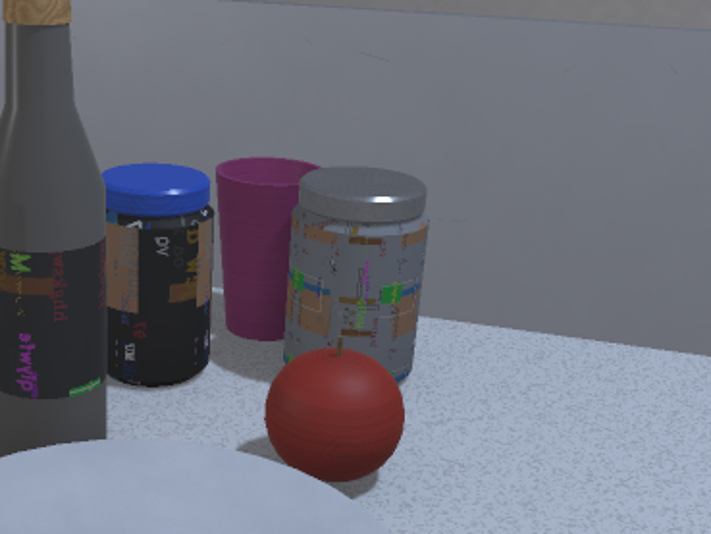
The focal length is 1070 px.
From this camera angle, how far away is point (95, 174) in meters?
0.49

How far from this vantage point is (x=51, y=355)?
1.614ft

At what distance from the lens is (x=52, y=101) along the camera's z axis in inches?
18.45

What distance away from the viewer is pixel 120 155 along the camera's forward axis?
1.11 m

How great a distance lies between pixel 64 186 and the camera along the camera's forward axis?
0.47 m

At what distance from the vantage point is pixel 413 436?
58.4cm

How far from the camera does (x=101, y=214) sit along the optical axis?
19.43 inches

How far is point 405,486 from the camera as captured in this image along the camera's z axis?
20.98 inches
